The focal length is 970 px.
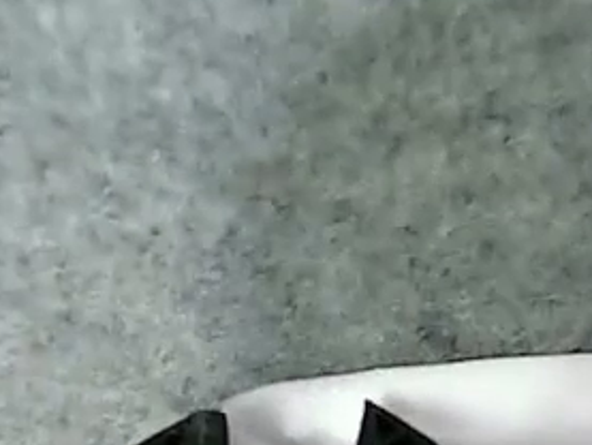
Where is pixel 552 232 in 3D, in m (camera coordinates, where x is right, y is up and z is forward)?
(0.034, -0.001, 0.130)

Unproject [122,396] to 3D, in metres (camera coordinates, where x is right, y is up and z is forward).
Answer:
(-0.025, -0.025, 0.136)

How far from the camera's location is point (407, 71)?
0.122 m

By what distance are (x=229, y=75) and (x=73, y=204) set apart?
2.6cm

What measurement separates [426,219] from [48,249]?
0.050m

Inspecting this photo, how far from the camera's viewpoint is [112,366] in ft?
0.440

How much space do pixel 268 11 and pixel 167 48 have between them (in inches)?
0.51

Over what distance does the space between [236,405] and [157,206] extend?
0.031m

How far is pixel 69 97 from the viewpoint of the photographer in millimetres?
121

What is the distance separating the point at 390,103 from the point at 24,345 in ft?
0.194

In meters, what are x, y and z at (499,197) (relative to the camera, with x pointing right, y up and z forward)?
(0.026, 0.003, 0.128)

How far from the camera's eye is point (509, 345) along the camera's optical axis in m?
0.135

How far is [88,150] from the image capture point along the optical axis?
124mm

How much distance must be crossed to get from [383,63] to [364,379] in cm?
4.4

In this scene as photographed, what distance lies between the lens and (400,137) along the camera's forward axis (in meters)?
0.125

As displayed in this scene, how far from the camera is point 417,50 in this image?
0.399 ft

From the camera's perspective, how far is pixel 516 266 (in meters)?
0.131

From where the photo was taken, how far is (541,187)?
0.419ft
